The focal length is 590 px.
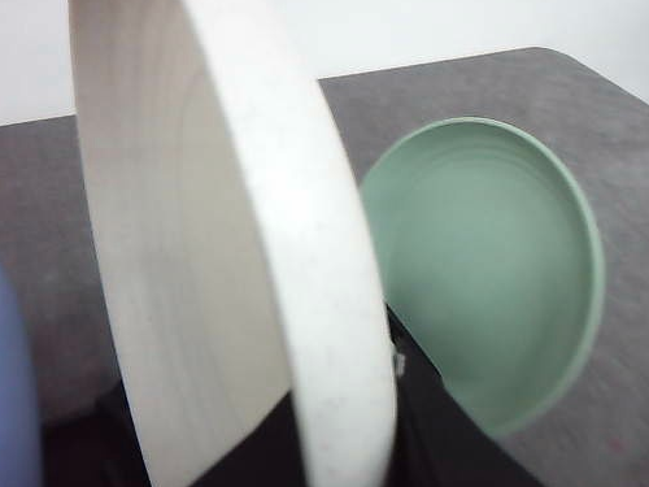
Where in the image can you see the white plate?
[208, 247]

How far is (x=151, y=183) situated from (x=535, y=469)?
321 millimetres

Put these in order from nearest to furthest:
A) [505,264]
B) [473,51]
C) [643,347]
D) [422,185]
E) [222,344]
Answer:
[222,344] < [505,264] < [422,185] < [643,347] < [473,51]

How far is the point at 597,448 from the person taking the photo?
41.0 centimetres

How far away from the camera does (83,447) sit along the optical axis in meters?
0.36

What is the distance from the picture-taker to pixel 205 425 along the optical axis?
0.707ft

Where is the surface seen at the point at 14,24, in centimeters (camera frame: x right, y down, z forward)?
(-28.1, -20.0, 55.3)

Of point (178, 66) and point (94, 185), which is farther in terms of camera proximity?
point (94, 185)

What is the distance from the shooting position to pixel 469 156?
14.98 inches

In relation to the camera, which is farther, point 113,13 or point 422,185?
point 422,185

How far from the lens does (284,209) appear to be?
0.248 ft

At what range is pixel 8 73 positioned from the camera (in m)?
0.58

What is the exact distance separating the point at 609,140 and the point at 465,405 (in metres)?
0.50

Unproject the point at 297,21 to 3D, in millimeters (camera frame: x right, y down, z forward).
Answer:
(-31, -260, 686)

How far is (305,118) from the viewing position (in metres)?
0.08

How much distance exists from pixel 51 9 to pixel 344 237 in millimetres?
583

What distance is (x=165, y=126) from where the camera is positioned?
0.20 m

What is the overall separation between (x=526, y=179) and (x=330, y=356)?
0.991 feet
